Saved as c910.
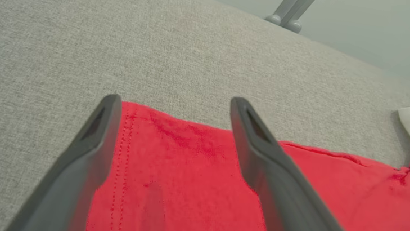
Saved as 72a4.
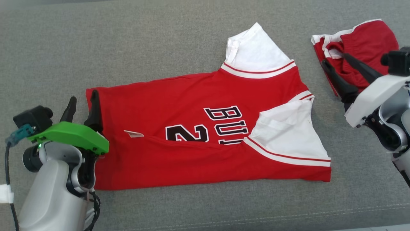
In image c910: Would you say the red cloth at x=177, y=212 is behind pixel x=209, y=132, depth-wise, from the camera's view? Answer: no
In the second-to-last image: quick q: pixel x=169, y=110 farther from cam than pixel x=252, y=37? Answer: no
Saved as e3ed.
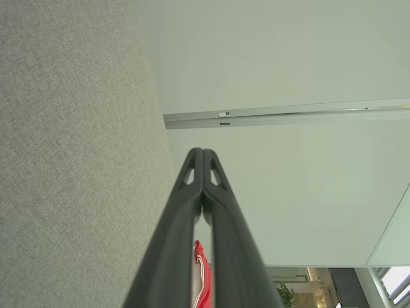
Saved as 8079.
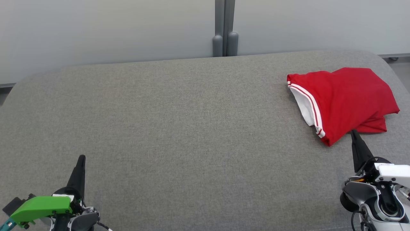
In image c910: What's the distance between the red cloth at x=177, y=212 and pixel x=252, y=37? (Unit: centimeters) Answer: Around 21.0 centimetres.
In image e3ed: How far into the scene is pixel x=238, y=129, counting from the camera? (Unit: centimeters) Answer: 80.8 centimetres.
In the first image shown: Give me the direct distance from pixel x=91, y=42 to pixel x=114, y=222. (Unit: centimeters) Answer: It's about 12.6 centimetres.
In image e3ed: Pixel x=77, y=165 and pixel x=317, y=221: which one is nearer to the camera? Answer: Pixel x=77, y=165 is closer to the camera.
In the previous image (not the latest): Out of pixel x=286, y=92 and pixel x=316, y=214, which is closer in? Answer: The nearer one is pixel x=286, y=92.
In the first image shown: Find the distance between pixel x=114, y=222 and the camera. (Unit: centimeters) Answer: Approximately 13.7 centimetres.
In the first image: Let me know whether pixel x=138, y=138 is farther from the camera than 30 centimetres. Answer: no
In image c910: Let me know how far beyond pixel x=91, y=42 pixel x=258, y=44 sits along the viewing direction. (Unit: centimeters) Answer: Roughly 10.1 centimetres.
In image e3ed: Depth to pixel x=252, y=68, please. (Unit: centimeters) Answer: Looks like 67.2 centimetres.
